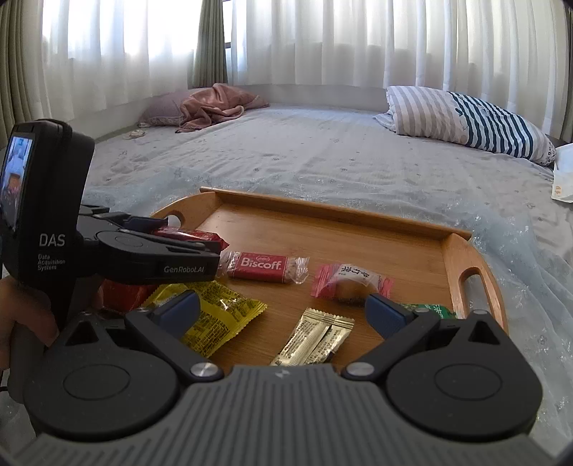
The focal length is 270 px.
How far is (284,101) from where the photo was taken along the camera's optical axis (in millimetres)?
1519

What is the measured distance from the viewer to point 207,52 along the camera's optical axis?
4.216 ft

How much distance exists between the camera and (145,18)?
864 millimetres

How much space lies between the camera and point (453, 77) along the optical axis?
41.90 inches

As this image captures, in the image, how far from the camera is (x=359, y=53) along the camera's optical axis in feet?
4.00

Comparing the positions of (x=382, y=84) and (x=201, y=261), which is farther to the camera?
(x=382, y=84)

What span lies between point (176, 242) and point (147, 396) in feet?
0.47

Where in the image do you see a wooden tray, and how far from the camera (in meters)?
[322,211], 0.330 meters

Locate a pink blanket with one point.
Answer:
[215, 104]

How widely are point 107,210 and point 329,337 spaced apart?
0.22m

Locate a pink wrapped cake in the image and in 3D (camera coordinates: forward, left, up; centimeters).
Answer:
[352, 281], at (20.7, -5.5, -4.2)

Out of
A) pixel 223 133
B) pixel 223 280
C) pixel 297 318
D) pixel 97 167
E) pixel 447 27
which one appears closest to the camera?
pixel 297 318

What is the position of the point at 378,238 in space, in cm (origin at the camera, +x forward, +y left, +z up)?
(29.6, -10.9, -1.2)

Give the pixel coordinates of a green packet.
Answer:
(442,311)

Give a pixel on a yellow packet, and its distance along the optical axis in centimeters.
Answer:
(218,312), 19.1 centimeters

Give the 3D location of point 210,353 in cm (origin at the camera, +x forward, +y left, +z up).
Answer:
(16.7, 5.1, -8.7)

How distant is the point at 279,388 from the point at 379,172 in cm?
51.9

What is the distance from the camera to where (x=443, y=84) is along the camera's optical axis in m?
1.11

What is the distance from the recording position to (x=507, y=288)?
0.21m

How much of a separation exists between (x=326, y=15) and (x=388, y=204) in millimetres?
1395

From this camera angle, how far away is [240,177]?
47.5 centimetres

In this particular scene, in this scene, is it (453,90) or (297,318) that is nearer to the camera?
(297,318)

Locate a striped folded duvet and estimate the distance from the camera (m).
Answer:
[465, 122], 0.833 m
